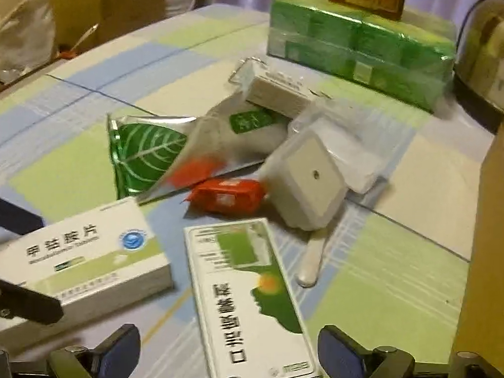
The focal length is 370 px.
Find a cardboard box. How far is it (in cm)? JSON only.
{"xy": [261, 359], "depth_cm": 17.8}
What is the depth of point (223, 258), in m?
0.220
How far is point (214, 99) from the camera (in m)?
0.410
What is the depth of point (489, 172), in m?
0.300
